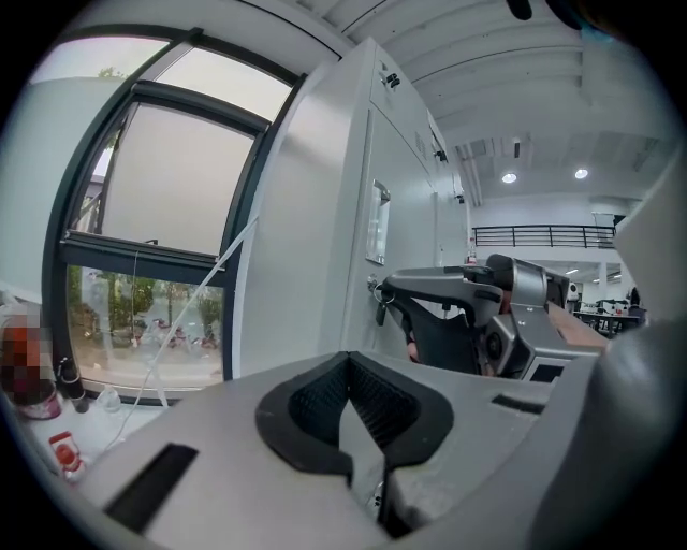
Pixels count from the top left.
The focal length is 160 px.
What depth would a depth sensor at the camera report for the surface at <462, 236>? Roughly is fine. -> 73 centimeters.
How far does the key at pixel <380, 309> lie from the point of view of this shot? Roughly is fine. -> 19 centimeters.
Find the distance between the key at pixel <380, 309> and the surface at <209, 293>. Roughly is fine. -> 94 centimeters.
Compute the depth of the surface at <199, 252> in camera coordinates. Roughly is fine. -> 56 centimeters.
